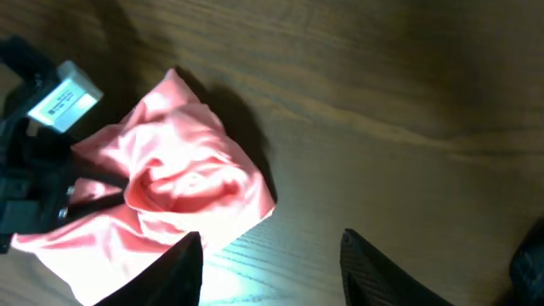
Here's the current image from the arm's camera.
camera range to the surface at (398, 231) ... 0.28 metres
range to the surface at (445, 289) ... 0.28 metres
the surface at (471, 238) distance from viewpoint ... 0.28 metres
the surface at (118, 192) depth value ... 0.25 metres
the surface at (321, 154) depth value ... 0.28 metres
